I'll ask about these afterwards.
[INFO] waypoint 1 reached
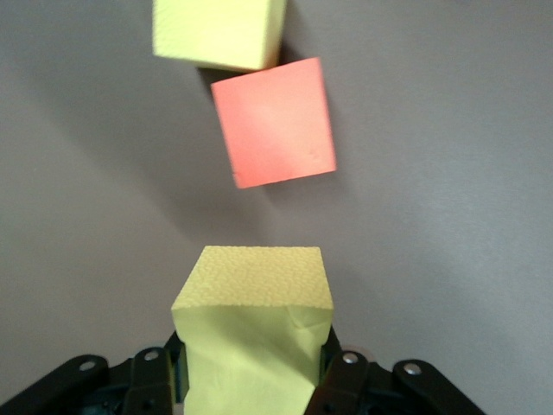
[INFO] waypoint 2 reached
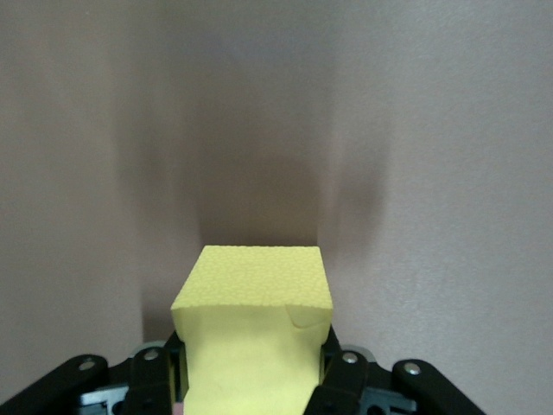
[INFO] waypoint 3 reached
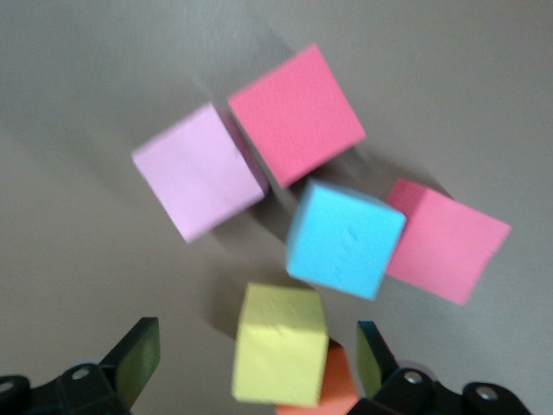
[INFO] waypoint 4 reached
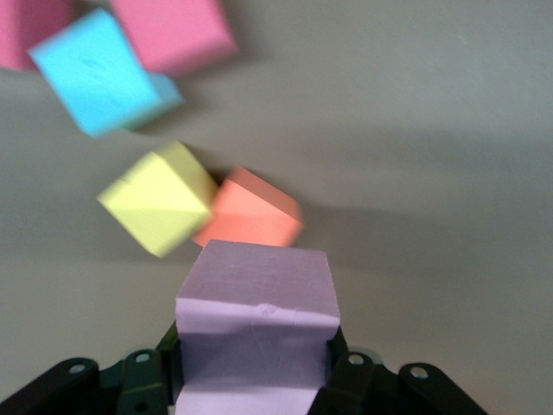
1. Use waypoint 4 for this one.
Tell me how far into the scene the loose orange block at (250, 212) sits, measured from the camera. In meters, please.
0.258
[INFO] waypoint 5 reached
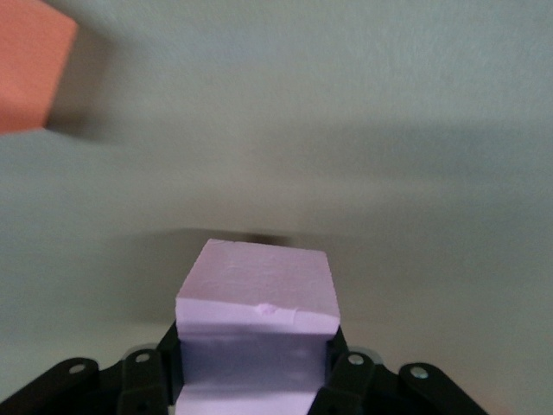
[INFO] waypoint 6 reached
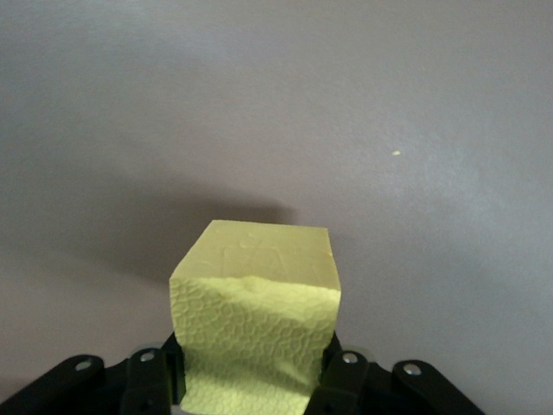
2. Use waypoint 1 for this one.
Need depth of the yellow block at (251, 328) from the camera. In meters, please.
0.119
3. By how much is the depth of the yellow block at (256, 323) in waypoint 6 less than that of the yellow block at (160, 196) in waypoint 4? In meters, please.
0.128
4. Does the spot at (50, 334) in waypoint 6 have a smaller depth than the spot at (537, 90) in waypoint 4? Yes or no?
yes
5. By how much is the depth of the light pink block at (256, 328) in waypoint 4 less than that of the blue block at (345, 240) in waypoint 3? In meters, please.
0.081
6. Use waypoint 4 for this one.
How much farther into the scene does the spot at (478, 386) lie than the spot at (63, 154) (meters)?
0.092
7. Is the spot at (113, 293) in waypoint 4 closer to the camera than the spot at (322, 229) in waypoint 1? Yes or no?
no
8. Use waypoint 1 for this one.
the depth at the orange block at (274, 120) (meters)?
0.188
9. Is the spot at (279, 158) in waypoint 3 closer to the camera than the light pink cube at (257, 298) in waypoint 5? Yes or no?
no
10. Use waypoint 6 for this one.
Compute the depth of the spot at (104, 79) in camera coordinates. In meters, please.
0.174
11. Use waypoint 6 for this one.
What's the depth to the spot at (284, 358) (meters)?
0.123
